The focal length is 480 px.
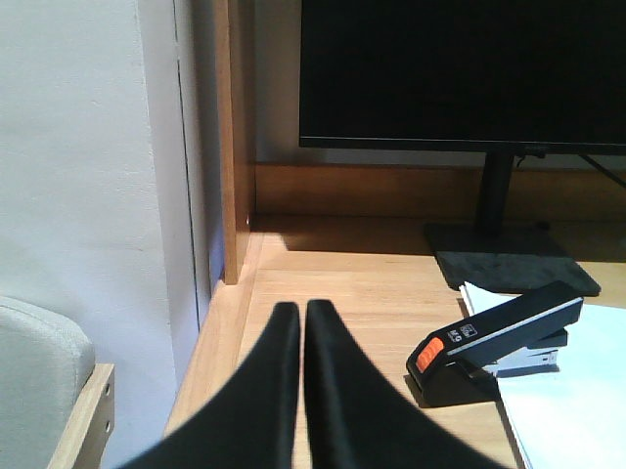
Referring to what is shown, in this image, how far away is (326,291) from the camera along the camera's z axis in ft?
1.79

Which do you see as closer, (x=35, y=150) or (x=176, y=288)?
(x=35, y=150)

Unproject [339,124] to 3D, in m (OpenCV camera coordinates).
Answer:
(0.048, -0.104, 0.534)

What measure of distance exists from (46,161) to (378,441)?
0.48 metres

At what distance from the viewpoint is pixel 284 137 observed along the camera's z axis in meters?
0.73

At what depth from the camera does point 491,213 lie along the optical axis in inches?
25.53

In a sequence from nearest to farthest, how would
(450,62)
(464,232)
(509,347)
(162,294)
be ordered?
(509,347) < (450,62) < (162,294) < (464,232)

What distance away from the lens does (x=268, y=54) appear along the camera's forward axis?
67.7 centimetres

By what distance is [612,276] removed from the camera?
0.58 m

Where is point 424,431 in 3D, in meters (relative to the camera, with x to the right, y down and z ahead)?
(0.017, 0.029, 0.066)

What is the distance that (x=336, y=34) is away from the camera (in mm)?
503

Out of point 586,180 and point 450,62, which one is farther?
point 586,180

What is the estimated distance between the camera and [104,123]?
45.8 centimetres

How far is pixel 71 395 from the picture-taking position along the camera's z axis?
1.555ft

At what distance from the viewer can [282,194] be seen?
28.44 inches

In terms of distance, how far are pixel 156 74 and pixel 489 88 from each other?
0.35 metres

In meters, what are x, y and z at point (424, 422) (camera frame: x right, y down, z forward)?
(0.018, 0.029, 0.069)

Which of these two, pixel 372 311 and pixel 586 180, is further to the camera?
pixel 586 180

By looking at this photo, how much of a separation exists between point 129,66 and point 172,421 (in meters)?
0.31

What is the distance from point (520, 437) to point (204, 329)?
11.18 inches

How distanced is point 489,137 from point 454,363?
0.869 ft

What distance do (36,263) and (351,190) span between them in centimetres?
41.8

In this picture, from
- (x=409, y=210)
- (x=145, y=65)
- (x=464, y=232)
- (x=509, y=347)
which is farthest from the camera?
(x=409, y=210)
